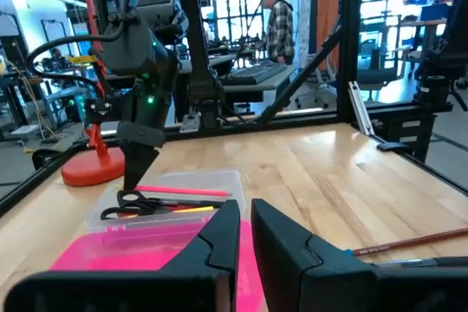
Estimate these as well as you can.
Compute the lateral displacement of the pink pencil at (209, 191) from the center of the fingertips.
Roughly 22 mm left.
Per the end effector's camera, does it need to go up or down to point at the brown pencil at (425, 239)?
Should be down.
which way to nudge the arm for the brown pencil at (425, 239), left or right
Confirmed: right.
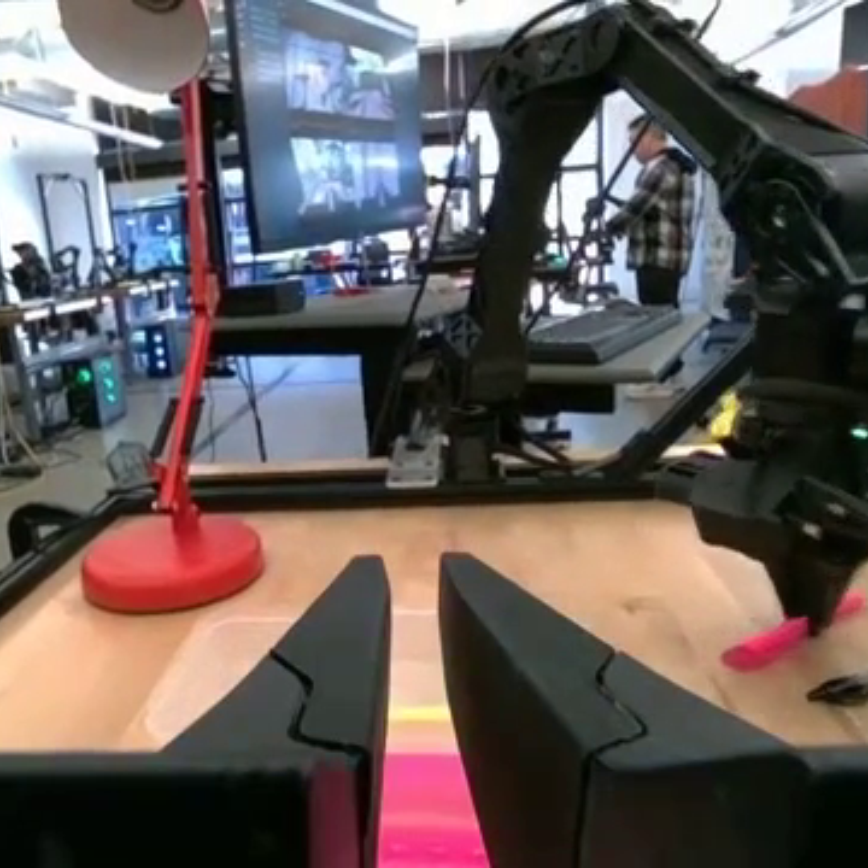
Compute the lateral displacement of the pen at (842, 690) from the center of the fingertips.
Roughly 264 mm right.
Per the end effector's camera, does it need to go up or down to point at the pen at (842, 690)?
Should be down.
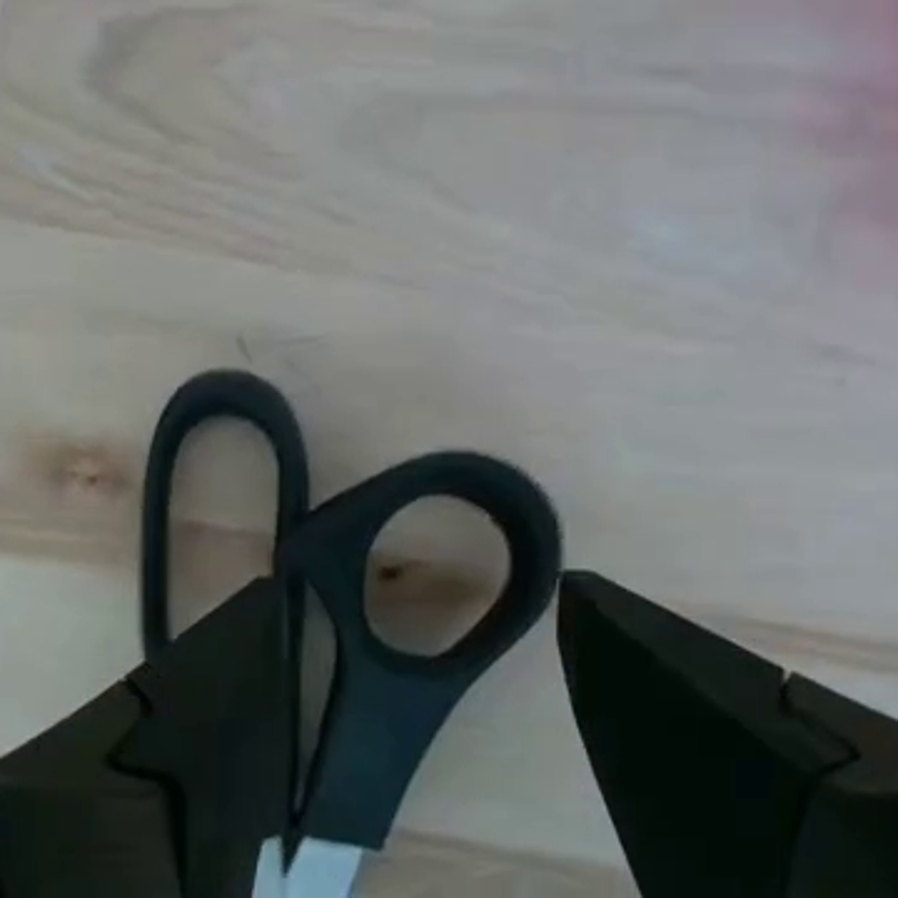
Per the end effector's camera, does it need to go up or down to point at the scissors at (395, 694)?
Should be down.
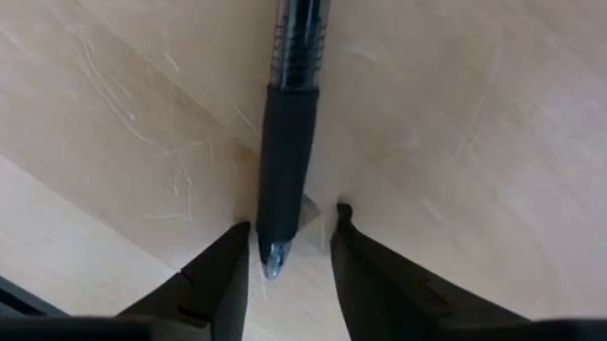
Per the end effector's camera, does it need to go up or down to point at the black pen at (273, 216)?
Should be up.
